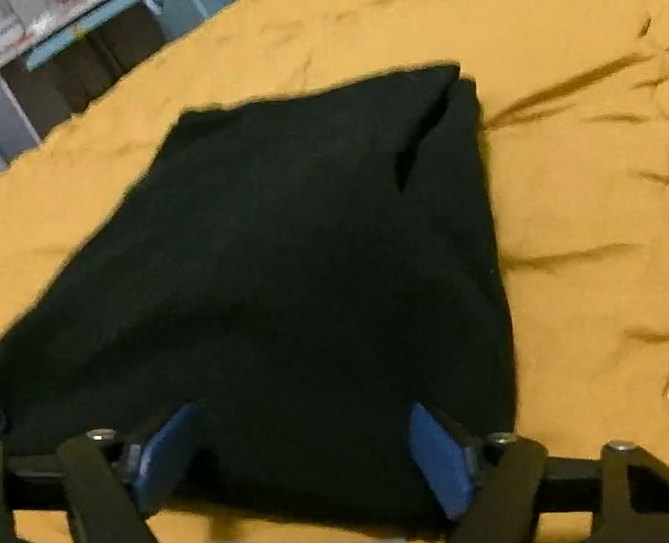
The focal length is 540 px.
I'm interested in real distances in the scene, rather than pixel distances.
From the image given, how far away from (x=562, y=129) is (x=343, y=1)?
1.869 feet

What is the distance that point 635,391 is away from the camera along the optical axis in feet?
0.57

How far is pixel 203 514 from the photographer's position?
7.20 inches

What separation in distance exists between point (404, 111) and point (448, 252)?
0.480ft

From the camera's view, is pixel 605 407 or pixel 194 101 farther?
pixel 194 101

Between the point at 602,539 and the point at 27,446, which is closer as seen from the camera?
the point at 602,539

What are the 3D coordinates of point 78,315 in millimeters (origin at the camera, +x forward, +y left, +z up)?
(262, 132, -22)

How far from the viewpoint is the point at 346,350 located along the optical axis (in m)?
0.19

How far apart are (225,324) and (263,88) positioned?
0.40 meters

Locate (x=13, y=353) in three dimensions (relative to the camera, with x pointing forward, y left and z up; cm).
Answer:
(25.4, 17.0, -4.3)

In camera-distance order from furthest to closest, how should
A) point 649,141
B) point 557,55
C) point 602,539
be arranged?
point 557,55
point 649,141
point 602,539

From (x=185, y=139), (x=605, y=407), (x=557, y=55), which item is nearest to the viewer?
(x=605, y=407)

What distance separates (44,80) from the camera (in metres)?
2.21

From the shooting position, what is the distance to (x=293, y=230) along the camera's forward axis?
0.761 feet

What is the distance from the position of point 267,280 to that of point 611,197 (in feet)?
0.58

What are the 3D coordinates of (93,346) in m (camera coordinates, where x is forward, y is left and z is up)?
(0.234, 0.110, -0.034)

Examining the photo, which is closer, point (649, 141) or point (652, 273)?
point (652, 273)

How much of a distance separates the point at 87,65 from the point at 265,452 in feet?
9.43

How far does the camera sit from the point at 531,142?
313mm

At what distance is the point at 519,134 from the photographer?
323 millimetres

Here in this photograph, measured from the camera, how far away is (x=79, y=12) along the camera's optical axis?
1.93m

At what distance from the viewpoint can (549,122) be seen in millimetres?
324
